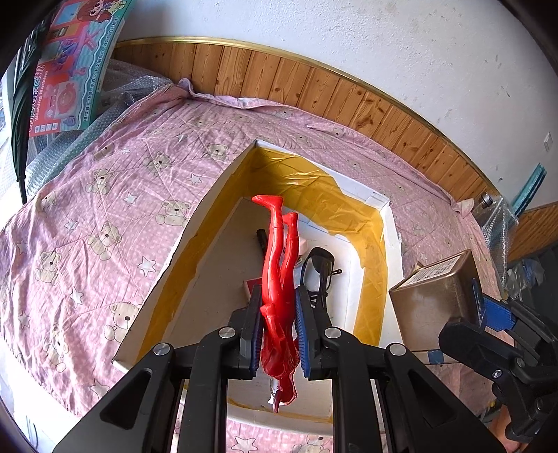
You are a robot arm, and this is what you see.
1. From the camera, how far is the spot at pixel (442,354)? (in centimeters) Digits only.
7.3
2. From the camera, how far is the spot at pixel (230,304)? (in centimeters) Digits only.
25.9
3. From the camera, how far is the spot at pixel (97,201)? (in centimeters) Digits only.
27.2
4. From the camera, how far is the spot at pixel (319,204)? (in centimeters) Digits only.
34.2
